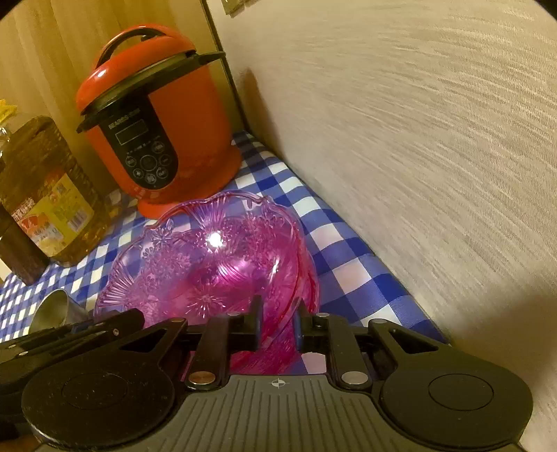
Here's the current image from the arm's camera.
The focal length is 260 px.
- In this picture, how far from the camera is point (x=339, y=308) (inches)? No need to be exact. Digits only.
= 8
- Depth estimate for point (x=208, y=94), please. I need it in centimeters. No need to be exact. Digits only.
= 31
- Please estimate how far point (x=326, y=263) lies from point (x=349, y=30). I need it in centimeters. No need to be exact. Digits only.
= 20
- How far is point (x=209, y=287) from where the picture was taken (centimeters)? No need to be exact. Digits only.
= 21
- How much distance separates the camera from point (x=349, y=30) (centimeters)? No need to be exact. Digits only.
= 12
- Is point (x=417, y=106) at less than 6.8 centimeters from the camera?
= Nope.
